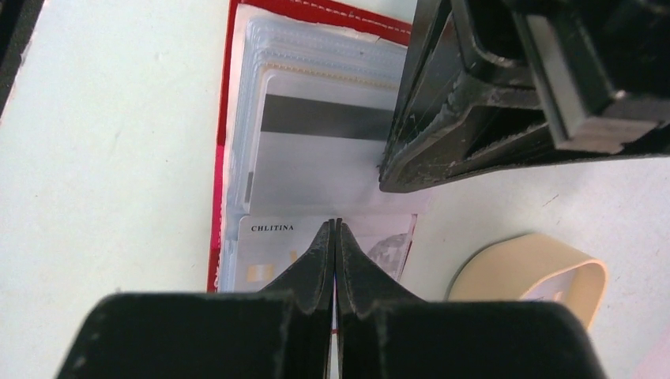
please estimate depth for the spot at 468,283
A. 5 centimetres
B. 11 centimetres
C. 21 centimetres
C

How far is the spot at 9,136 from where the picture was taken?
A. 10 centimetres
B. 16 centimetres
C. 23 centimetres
A

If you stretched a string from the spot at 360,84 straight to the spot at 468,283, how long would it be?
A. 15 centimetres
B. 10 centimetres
A

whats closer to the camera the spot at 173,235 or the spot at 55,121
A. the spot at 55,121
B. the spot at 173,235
A

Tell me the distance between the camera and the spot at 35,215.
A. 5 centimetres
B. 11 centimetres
B

